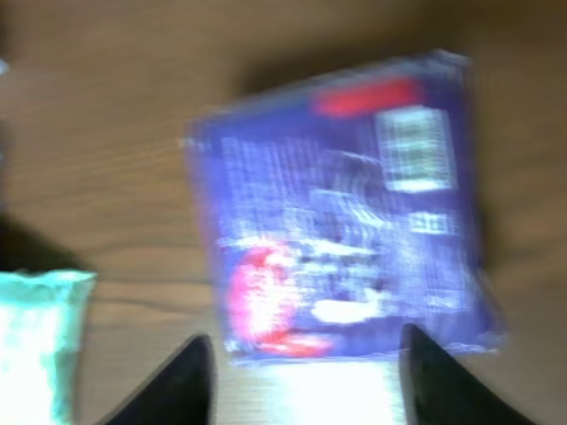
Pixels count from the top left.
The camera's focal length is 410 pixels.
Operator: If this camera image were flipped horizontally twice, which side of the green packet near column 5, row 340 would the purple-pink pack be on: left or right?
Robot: Right
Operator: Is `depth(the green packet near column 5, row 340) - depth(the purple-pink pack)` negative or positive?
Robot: Positive
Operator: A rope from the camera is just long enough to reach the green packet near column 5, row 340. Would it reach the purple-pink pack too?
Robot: Yes
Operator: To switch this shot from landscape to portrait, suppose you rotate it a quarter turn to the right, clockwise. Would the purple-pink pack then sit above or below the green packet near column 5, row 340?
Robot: Below
